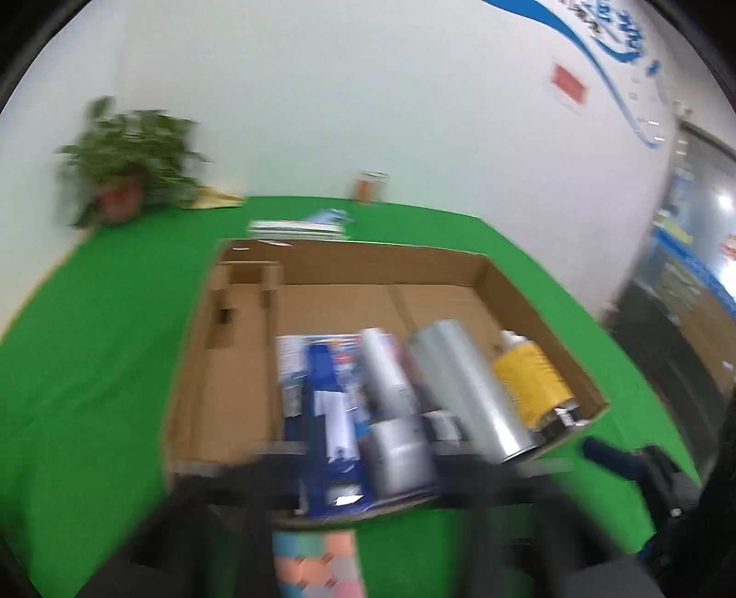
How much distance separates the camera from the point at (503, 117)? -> 75.8 cm.
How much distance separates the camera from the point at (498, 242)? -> 81.4 cm.
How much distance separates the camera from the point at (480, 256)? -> 48.0 cm.
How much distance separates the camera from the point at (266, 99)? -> 58.8 cm.
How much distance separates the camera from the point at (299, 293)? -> 41.8 cm.
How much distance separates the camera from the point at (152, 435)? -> 20.9 cm.
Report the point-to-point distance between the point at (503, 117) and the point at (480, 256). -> 74.8 cm.
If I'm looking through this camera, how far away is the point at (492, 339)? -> 41.0 cm.
